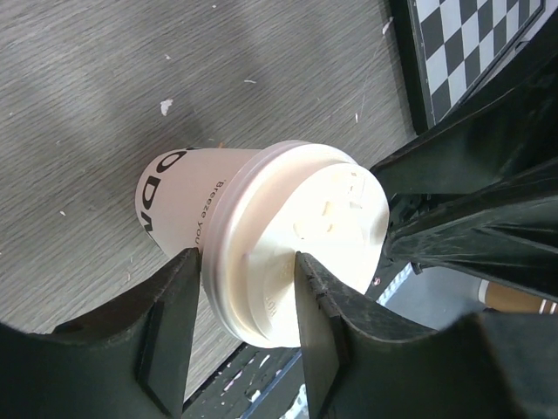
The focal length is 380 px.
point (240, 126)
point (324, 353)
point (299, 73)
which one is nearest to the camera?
point (324, 353)

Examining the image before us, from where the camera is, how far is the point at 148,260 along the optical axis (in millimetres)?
232

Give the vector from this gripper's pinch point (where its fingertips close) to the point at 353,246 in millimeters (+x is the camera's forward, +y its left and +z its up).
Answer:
(8, -44, 4)

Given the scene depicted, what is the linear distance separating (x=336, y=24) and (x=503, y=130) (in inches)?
6.83

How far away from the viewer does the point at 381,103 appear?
36.4 centimetres

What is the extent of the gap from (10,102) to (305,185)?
144mm

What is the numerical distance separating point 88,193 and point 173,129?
62mm

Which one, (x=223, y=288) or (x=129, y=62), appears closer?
(x=223, y=288)

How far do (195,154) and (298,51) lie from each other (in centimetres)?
13.7

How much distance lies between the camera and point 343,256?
0.155m

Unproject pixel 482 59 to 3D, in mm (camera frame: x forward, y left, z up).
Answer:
(442, -229, 169)

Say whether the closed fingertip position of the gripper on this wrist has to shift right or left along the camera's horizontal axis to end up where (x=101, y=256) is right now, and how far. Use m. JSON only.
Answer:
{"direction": "left", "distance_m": 0.089}

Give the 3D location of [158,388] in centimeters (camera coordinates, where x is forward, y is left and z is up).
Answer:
(8.0, 2.6, -3.9)

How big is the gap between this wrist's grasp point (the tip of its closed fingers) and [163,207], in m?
0.053

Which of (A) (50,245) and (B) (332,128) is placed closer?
(A) (50,245)

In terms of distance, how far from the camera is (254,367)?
32.2 centimetres

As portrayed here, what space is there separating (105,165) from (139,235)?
47mm

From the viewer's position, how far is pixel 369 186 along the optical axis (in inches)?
5.88

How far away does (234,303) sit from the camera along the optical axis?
131 millimetres

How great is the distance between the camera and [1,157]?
0.547 feet

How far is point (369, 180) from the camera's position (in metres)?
0.148

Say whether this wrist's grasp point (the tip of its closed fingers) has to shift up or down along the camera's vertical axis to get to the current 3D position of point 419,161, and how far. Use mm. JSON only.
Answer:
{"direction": "up", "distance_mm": 42}

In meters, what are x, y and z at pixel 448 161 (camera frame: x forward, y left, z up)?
(0.186, -0.081, 0.023)

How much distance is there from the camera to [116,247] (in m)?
0.215

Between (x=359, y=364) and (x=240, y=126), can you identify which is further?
(x=240, y=126)

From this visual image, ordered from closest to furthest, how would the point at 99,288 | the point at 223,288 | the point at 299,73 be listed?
the point at 223,288
the point at 99,288
the point at 299,73

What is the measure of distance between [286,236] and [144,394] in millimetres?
73
